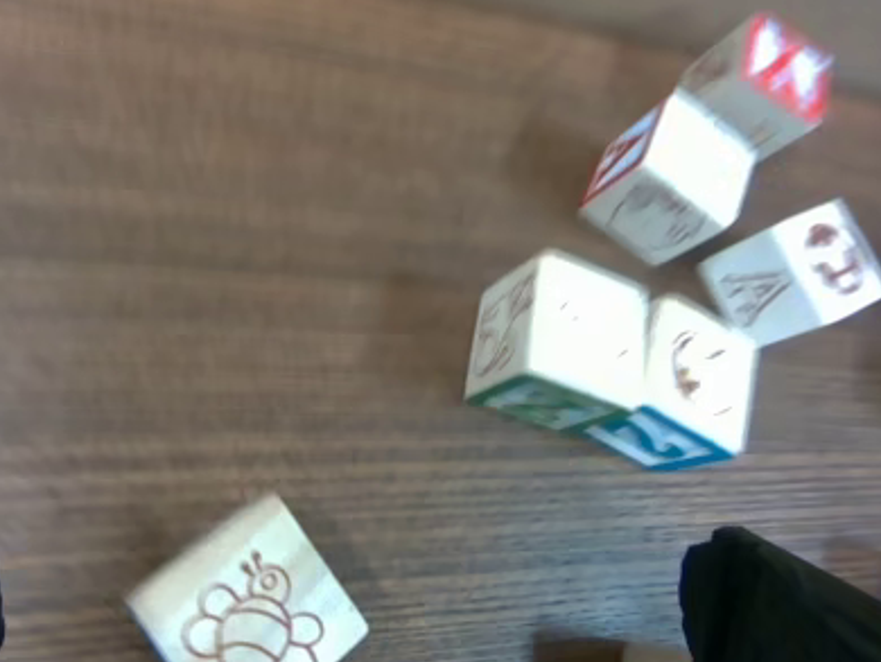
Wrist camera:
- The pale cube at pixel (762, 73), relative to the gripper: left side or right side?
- I'm going with right.
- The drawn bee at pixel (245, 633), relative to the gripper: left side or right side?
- I'm going with left.
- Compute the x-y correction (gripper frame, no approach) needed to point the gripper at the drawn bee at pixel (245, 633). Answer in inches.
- Move 0.7 in left and 1.4 in down.
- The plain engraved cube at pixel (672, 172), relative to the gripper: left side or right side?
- I'm going with right.
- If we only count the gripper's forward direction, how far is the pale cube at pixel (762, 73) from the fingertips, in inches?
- About 6.4 in, forward only.
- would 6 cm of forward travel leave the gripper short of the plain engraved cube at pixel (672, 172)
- yes
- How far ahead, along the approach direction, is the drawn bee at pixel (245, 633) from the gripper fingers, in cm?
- Close to 1.9 cm.
